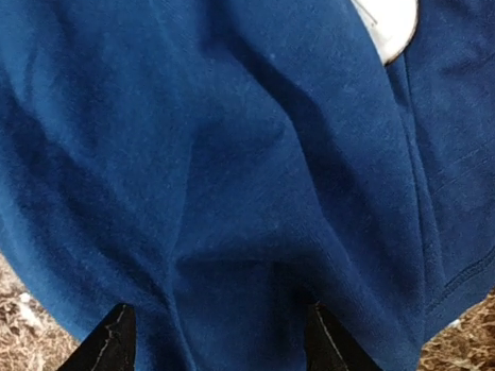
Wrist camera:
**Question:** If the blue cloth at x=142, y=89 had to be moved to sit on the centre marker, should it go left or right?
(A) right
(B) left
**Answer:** A

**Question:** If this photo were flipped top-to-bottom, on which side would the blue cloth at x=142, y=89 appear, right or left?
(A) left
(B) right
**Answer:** A

